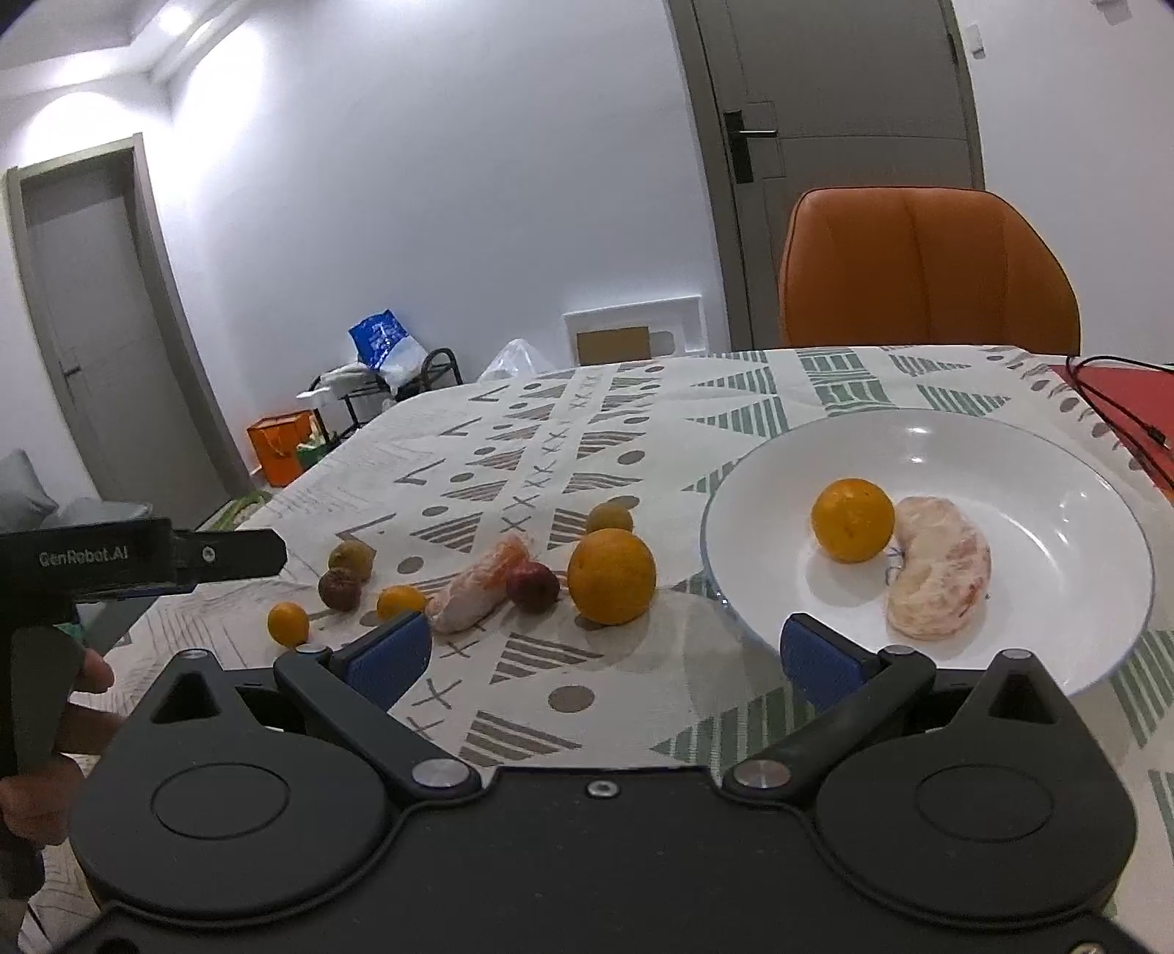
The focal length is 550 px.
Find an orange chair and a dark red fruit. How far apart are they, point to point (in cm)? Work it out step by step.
Orange chair: at (927, 268), depth ≈ 65.4 cm
Dark red fruit: at (534, 587), depth ≈ 25.6 cm
Gap in the image plane ≈ 62.4 cm
Depth gap = 65.4 - 25.6 = 39.8 cm
Straight-line distance = sqrt(gap in the image plane^2 + depth gap^2) = sqrt(62.4^2 + 39.8^2) = 74.0 cm
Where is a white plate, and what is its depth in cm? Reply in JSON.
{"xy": [1028, 471], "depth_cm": 22.2}
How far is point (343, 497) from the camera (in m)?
0.42
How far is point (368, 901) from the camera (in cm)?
3.5
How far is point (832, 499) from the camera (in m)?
0.23
